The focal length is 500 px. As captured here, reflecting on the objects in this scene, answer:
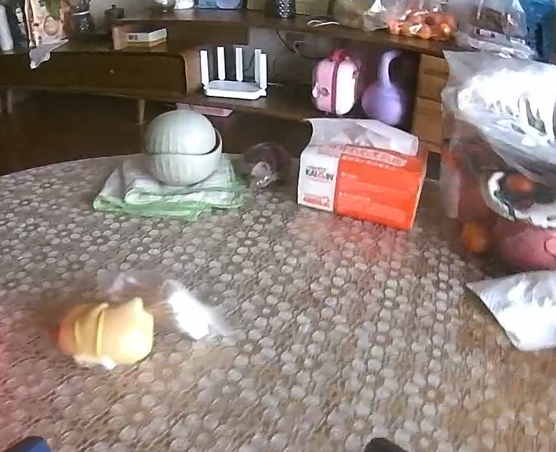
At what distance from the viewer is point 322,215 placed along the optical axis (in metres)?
0.560

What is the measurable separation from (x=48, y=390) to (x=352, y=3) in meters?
1.551

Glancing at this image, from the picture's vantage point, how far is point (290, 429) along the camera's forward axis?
321 millimetres

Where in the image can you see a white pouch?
(540, 303)

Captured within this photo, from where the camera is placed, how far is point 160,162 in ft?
1.826

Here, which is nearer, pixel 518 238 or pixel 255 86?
pixel 518 238

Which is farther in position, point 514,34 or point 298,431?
point 514,34

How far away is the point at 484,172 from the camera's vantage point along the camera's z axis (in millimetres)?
489

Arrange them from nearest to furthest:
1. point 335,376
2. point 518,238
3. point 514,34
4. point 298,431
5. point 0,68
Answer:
point 298,431 < point 335,376 < point 518,238 < point 514,34 < point 0,68

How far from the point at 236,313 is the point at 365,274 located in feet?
0.436

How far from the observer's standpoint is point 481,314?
43.3 centimetres

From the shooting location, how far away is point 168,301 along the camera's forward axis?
1.174 ft

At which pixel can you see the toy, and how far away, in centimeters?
(107, 334), 33.5 centimeters

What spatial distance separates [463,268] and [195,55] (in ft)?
5.324

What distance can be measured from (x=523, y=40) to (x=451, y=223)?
1.264m

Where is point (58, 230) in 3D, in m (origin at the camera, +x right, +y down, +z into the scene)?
(-0.241, -0.001, 0.521)

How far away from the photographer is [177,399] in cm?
33.8

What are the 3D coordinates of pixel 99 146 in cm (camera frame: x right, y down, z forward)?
(-71.6, -34.7, 196.2)

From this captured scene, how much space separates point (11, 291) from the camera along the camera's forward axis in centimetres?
43.2
